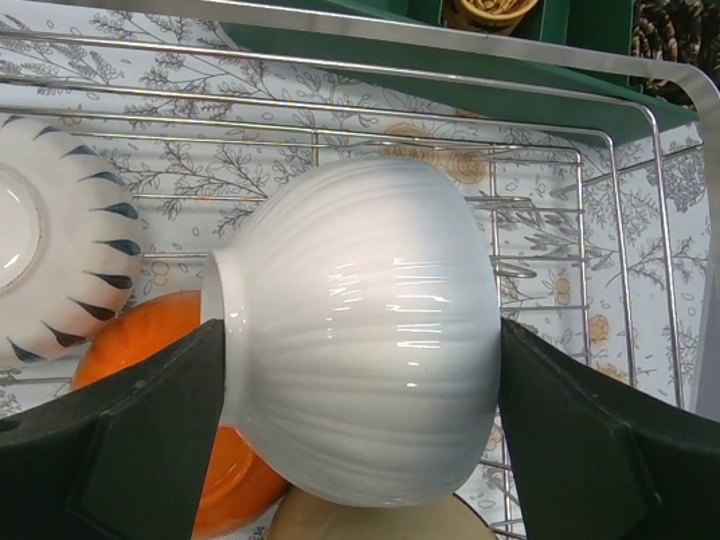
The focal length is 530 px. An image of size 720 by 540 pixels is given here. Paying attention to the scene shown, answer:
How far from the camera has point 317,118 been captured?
0.316m

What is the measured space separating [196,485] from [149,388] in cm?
3.7

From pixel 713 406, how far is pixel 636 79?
0.248 metres

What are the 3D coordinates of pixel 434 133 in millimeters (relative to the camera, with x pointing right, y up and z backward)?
(48, 87, -336)

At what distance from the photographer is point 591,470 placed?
0.084m

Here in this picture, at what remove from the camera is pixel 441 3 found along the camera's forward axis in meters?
0.267

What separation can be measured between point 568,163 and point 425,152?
0.104 metres

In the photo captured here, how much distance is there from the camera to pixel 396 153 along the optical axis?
0.328 m

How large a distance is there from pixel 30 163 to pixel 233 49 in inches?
5.73

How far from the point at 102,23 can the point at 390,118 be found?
17.1 cm

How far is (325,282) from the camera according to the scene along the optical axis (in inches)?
5.00

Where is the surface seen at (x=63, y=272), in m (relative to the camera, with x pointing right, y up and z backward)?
(-0.116, -0.001, -0.207)

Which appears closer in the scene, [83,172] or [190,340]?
[190,340]

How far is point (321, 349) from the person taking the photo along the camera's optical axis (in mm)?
125

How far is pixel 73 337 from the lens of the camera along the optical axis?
225 millimetres

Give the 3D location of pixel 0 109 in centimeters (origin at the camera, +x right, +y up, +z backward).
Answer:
(-18.6, 8.3, -27.1)

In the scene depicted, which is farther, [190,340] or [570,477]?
[190,340]

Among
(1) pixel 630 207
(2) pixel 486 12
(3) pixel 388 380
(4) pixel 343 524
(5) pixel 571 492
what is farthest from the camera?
(1) pixel 630 207

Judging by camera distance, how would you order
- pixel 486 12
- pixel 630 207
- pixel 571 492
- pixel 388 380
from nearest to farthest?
1. pixel 571 492
2. pixel 388 380
3. pixel 486 12
4. pixel 630 207

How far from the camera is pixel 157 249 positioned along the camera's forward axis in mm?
286

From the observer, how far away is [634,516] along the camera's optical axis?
0.230 feet

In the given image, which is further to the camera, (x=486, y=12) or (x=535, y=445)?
(x=486, y=12)

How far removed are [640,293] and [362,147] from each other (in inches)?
8.64
